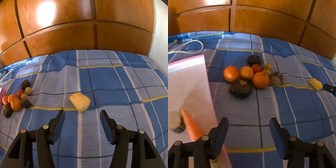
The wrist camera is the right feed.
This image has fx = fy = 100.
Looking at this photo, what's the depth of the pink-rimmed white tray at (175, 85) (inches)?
It's roughly 7.6 in from the lens.
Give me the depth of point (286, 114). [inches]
About 7.7 in from the camera.
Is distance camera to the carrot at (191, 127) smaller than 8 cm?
No.
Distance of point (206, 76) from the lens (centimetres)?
20.2 cm, roughly.
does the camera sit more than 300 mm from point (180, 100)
No.
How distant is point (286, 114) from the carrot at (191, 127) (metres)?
Roughly 0.191 m.
